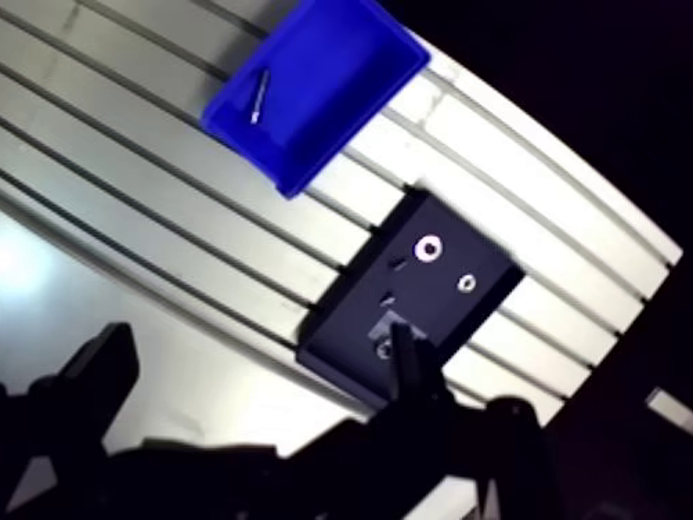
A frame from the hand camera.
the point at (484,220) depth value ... 50cm
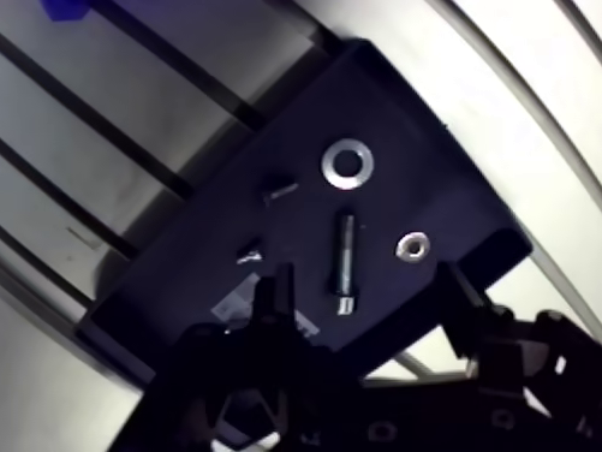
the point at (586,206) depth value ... 22cm
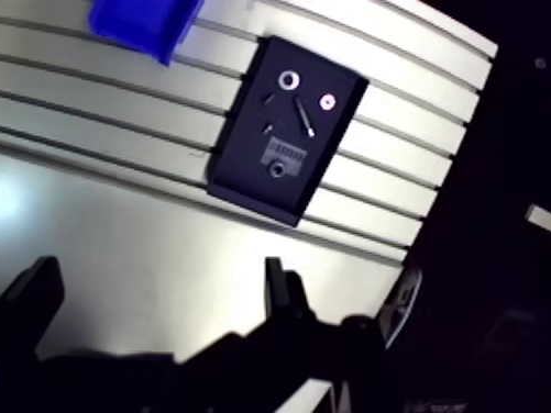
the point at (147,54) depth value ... 47cm
